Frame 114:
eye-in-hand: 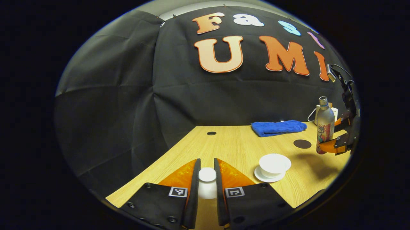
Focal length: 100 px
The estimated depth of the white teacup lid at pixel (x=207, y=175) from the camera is 9.7 centimeters.
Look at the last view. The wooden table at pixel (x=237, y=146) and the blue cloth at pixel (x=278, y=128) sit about 27.1 centimeters from each other.
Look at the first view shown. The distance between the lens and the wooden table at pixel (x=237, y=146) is 40.2 centimeters.
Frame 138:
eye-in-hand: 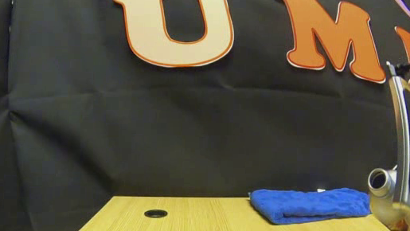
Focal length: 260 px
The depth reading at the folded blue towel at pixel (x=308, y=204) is 53.9 centimeters.
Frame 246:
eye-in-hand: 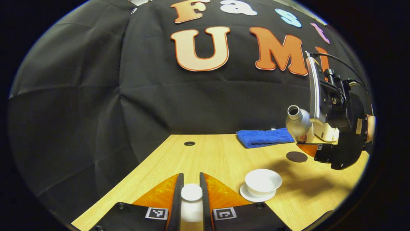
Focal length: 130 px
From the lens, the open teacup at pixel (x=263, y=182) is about 21.0 centimeters away.
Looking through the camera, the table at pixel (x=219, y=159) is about 42.5 centimeters away.
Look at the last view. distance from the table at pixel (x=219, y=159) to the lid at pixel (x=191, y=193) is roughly 35.5 centimeters
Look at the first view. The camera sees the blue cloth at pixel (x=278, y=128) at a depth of 44.7 centimeters.
